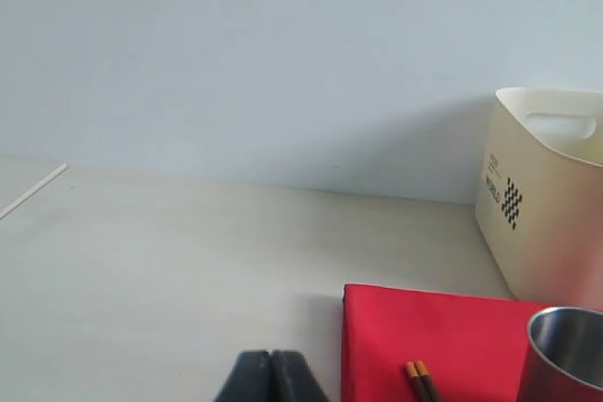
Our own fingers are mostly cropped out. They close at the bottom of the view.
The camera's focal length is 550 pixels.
For alignment with the red cloth seen at (469,338), the direction of travel is right.
Ignoring sideways offset, the red cloth seen at (469,338) is ahead of the fingertips along the tool axis by 281 millimetres.
